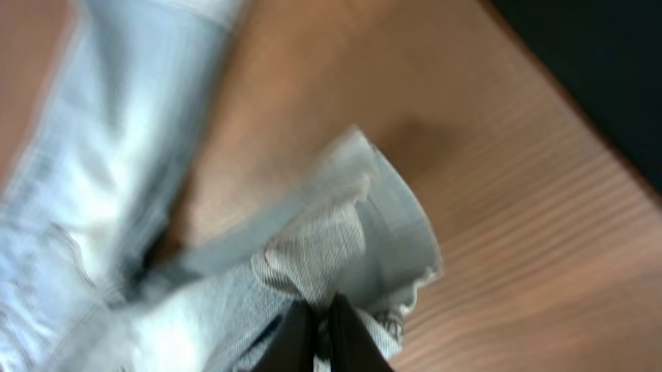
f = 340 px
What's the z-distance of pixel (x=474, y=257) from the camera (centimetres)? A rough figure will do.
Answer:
24 cm
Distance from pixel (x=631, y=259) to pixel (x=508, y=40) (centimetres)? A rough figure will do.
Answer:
16 cm
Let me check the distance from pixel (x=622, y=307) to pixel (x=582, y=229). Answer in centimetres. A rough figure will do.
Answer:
5 cm
